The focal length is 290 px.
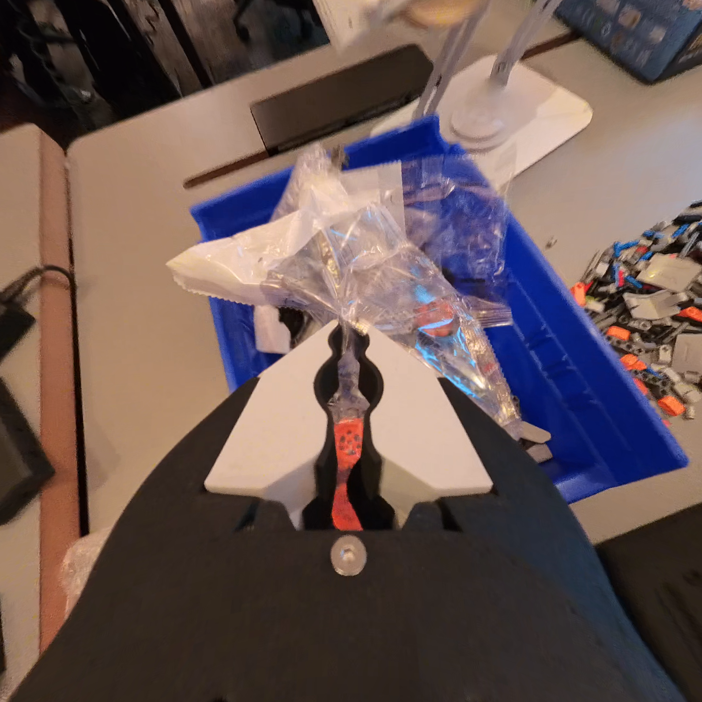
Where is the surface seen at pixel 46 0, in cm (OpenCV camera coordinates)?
(-204.3, -235.0, 197.7)

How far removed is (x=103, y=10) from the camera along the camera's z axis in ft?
4.18

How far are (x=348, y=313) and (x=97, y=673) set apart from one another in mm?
114

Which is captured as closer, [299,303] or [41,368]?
[299,303]

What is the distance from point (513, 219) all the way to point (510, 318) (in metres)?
0.07

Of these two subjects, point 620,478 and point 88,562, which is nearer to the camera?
point 620,478

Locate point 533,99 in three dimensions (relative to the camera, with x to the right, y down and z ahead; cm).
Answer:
(22.3, -30.7, 35.9)

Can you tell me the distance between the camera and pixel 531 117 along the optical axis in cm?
35.1

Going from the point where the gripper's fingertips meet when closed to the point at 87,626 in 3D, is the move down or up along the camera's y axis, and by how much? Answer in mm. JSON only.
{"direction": "down", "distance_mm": 57}

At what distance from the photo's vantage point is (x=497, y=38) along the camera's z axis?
1.333ft

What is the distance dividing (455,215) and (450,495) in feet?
0.64

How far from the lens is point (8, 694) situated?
0.20m

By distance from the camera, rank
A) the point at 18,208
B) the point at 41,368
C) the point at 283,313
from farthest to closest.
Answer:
1. the point at 18,208
2. the point at 41,368
3. the point at 283,313

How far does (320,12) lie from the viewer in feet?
0.57

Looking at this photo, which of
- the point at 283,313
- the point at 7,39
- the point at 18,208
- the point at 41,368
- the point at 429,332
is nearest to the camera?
the point at 429,332

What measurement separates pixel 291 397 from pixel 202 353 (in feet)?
0.85

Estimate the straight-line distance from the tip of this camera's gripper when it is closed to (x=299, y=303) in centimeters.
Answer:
2.9

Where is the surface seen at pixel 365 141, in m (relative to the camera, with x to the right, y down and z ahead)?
(0.012, -0.166, 0.234)

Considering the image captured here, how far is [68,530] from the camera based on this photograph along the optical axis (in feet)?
0.82

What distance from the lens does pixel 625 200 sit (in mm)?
308

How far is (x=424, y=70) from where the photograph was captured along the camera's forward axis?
1.319 ft

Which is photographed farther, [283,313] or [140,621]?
[283,313]

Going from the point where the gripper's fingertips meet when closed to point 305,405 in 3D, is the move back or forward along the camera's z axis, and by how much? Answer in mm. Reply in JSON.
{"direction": "back", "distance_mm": 68}

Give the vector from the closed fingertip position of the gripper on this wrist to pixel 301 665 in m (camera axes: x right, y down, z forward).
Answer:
(-0.007, 0.057, -0.113)

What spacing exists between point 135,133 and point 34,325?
316 mm

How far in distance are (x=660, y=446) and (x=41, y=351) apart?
1.588 feet

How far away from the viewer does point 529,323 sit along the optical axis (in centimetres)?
21.0
